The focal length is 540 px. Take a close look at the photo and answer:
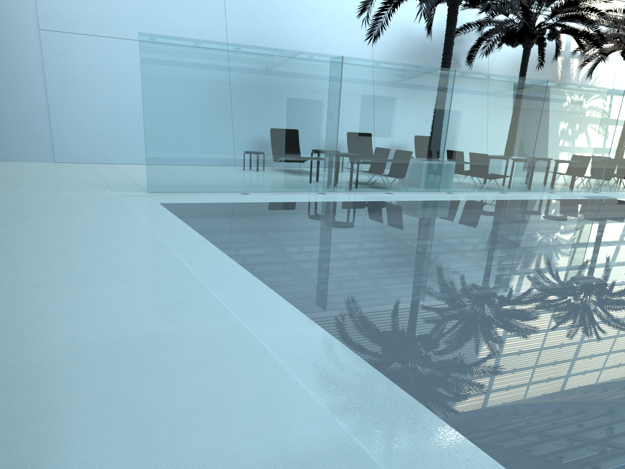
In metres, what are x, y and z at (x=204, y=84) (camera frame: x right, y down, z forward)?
(-1.97, -2.68, 10.62)

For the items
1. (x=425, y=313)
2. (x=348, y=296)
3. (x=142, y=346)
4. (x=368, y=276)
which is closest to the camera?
(x=142, y=346)

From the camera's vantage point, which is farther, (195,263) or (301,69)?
(301,69)

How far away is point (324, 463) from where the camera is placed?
2.28 metres

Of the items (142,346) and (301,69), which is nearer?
(142,346)

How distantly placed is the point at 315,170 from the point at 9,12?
30.3 ft

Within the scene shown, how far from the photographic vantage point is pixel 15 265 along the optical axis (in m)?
5.15

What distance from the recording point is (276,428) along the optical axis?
2.55 metres

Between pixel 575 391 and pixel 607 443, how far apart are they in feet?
1.94

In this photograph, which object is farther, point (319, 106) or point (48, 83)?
point (48, 83)

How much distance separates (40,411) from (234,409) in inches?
37.6

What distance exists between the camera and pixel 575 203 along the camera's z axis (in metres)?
13.2

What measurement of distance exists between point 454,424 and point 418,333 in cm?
135

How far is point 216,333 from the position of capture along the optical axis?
3744 millimetres

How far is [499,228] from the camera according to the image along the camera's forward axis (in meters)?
9.06

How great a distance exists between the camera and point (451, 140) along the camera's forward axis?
13.3 meters

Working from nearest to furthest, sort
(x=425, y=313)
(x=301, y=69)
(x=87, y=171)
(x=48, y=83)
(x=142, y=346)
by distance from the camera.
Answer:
1. (x=142, y=346)
2. (x=425, y=313)
3. (x=301, y=69)
4. (x=87, y=171)
5. (x=48, y=83)

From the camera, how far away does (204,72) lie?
10583 mm

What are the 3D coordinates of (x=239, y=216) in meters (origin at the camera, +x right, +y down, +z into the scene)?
(-1.15, -0.27, 8.79)

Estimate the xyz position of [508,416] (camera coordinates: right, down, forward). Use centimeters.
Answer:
(109, 99, 288)

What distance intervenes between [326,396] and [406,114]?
1046 cm

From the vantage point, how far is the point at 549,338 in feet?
13.6

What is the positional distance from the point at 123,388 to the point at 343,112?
32.1 feet
